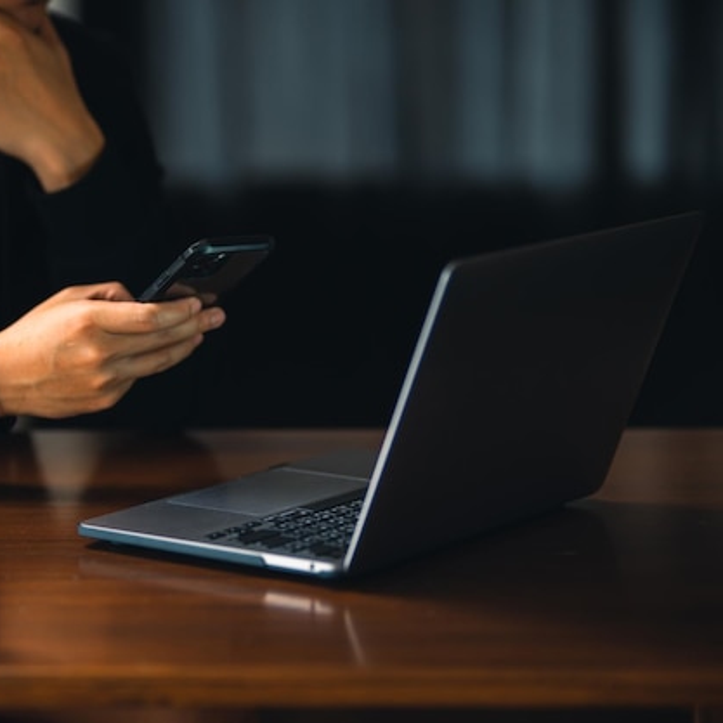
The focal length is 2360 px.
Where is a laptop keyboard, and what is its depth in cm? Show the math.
Location: (300, 529)
Endpoints: (208, 538), (358, 519)
Span in the image = sqrt((358 - 208)^2 + (538 - 519)^2) = 151 px
Actual span ≈ 9.4 cm
Depth = focal length * actual span / span in the image = 2360 * 9.4 / 151 = 146.9 cm
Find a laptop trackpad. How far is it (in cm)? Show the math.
Location: (269, 491)
Endpoints: (169, 501), (366, 482)
Span in the image = sqrt((366 - 169)^2 + (501 - 482)^2) = 198 px
Actual span ≈ 13.4 cm
Depth = focal length * actual span / span in the image = 2360 * 13.4 / 198 = 159.7 cm
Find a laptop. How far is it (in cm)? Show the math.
Location: (458, 415)
Endpoints: (99, 540), (697, 233)
Span in the image = sqrt((697 - 99)^2 + (540 - 233)^2) = 672 px
Actual span ≈ 41.6 cm
Depth = focal length * actual span / span in the image = 2360 * 41.6 / 672 = 146.1 cm
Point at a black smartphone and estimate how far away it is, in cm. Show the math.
Location: (210, 267)
Endpoints: (139, 299), (274, 240)
Span in the image = sqrt((274 - 139)^2 + (299 - 240)^2) = 147 px
Actual span ≈ 10.1 cm
Depth = focal length * actual span / span in the image = 2360 * 10.1 / 147 = 162.1 cm
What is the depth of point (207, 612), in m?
1.360
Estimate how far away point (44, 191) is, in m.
2.006
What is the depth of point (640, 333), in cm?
156.0
